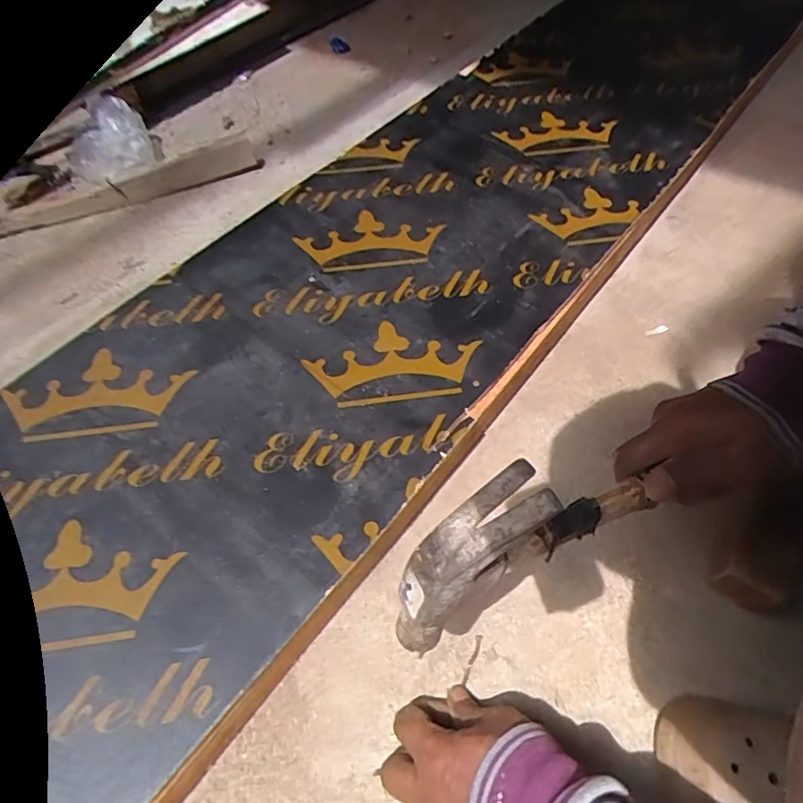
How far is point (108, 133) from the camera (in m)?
0.764
